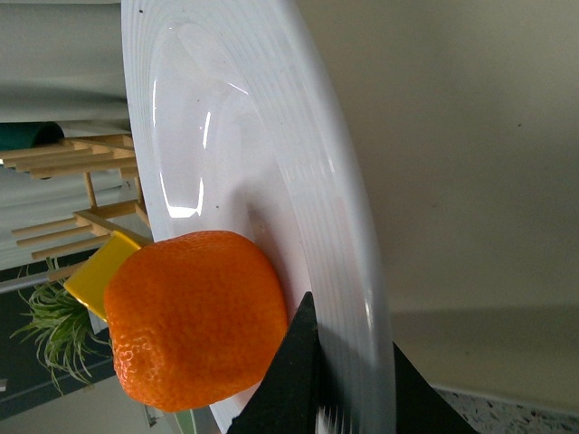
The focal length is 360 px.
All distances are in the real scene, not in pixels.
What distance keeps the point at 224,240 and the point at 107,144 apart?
0.869 ft

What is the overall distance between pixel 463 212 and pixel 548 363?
0.038m

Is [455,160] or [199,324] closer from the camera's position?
[455,160]

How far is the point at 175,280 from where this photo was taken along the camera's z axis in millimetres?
131

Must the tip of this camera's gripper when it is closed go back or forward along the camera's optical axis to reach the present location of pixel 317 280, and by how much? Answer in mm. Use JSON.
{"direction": "back", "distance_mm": 27}

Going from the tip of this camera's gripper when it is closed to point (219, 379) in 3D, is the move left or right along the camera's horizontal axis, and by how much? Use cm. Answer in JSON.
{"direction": "left", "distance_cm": 3.3}

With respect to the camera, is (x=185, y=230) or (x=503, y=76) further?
(x=185, y=230)

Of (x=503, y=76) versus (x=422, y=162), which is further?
(x=422, y=162)

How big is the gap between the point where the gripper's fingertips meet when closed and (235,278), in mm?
47

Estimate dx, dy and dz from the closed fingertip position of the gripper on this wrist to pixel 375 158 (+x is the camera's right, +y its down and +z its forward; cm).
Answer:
(1.7, -4.1, 0.6)

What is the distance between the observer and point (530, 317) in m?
0.080

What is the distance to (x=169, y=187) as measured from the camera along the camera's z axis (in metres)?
0.215

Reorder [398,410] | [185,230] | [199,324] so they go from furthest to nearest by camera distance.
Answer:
[185,230]
[199,324]
[398,410]

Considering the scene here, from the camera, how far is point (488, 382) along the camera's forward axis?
9.4 centimetres

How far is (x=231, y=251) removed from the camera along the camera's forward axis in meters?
0.146

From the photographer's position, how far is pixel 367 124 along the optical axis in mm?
105

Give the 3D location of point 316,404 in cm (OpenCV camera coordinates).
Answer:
(0.5, 3.5, 6.8)

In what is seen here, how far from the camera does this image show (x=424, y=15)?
82 millimetres

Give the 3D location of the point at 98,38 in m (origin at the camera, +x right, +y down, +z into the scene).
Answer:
(-0.150, -0.143, 0.278)

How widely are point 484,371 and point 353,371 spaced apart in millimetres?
50

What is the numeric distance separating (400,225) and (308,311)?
38mm

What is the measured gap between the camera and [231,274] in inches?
5.43

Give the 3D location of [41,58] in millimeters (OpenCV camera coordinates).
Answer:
(-196, -128, 280)

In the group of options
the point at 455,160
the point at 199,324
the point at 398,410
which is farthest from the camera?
the point at 199,324

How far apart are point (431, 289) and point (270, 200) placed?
7.2 centimetres

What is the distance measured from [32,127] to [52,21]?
19.6 cm

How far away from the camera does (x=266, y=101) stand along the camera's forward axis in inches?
2.72
